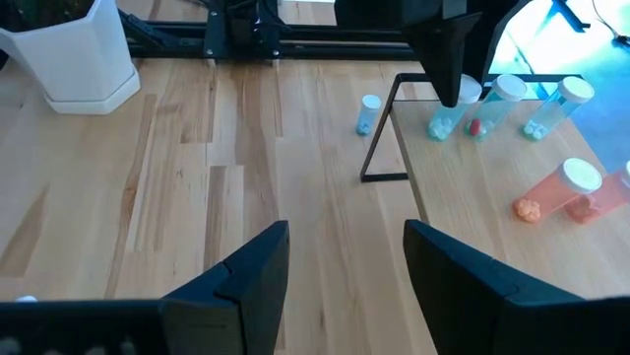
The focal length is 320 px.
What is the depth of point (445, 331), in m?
0.079
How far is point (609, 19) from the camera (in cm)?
251.2
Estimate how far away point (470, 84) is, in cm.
26.5
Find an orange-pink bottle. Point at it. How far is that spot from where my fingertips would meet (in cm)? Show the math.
Where the fingertips would meet: at (352, 232), depth ≈ 10.9 cm
Orange-pink bottle: at (574, 181), depth ≈ 21.5 cm
Forward = object depth - fingertip depth = 21.5 - 10.9 = 10.6 cm
Right of the fingertips ≈ 16.2 cm
Down from the fingertips ≈ -1.6 cm
Total distance = sqrt(forward^2 + right^2 + down^2) = sqrt(10.6^2 + 16.2^2 + (-1.6)^2) = 19.4 cm
